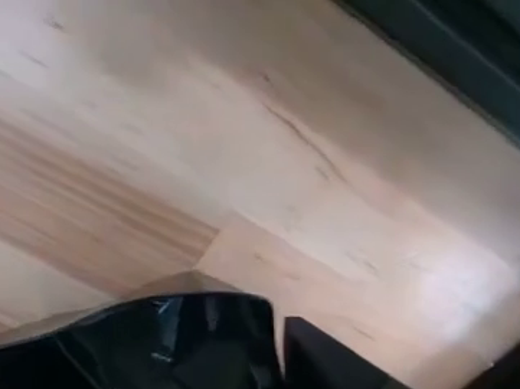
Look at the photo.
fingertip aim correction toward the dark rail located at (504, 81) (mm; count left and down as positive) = -50, -56
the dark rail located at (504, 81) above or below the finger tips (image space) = above
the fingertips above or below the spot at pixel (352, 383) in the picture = above
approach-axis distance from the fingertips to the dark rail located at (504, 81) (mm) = 12
